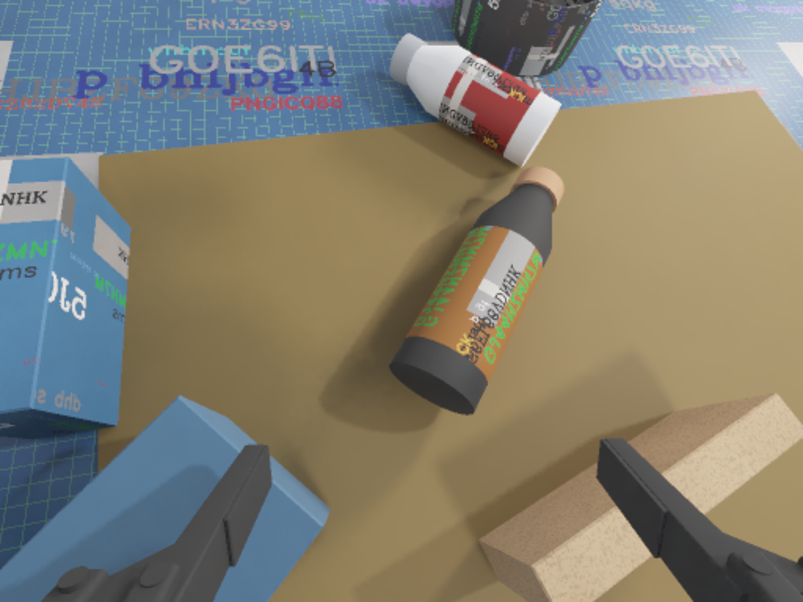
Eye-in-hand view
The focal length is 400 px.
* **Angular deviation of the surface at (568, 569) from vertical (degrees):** 90°
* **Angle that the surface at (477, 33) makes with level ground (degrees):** 86°
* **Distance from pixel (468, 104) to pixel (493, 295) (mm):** 143 mm
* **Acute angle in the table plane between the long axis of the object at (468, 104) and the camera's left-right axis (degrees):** 33°
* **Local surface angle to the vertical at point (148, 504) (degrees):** 90°
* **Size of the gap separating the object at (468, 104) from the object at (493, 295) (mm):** 18 mm
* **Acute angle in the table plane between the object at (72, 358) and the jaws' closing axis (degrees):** 80°
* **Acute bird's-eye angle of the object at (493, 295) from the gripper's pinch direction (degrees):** 59°
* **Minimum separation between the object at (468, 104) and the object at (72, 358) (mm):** 196 mm
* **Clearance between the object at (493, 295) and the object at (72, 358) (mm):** 132 mm
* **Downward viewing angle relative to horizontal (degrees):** 66°
